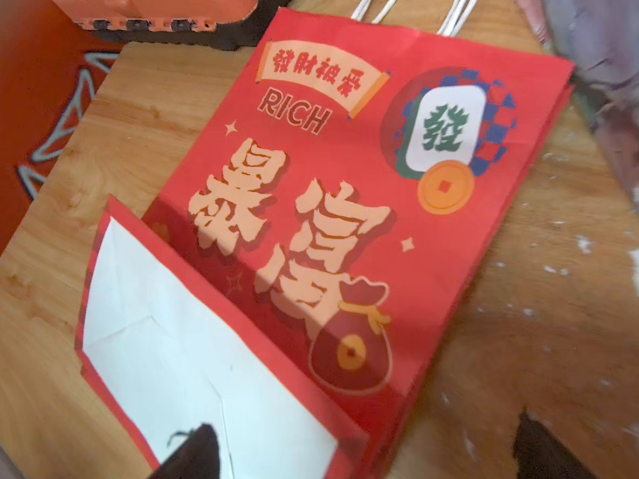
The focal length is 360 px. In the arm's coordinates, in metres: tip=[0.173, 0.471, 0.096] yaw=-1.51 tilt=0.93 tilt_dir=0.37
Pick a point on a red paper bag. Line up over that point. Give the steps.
Red paper bag: pixel (335, 197)
Spot straight below the gripper: (436, 426)
Offset right in the image ≈ -0.049 m
Offset up in the image ≈ 0.110 m
Image right, in the arm's axes = (cos(yaw), sin(yaw)) = (cos(-1.51), sin(-1.51)) = (0.061, -0.998)
Image up, in the arm's axes = (-sin(yaw), cos(yaw)) = (0.998, 0.061)
Move = offset right × image right + offset up × image up = -0.049 × (0.061, -0.998) + 0.110 × (0.998, 0.061) = (0.107, 0.056) m
Goal = tip + move = (0.173, 0.471) + (0.107, 0.056) = (0.280, 0.527) m
Length of the move = √(0.107² + 0.056²) = 0.121 m
Lined up before the move (within 0.02 m)? 0.121 ≥ 0.02, so no
